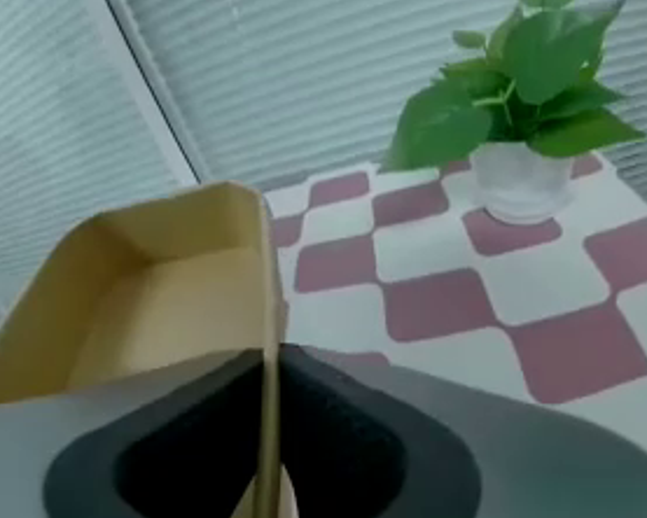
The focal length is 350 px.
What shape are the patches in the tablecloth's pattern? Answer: Squares with rounded corners
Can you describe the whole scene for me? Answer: A dark gripper is holding the wall of a tan, open-topped container over a table with a reddish and white checkered covering. A leafy green plant in a white pot stands on the table. Pale, horizontally ridged blinds or panels fill the background.
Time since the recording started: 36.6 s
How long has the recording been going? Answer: 36.6 seconds
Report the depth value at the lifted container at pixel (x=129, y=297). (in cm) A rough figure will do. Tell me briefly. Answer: I'd estimate 17 centimeters.
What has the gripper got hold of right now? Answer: A tan, open-topped box or tray
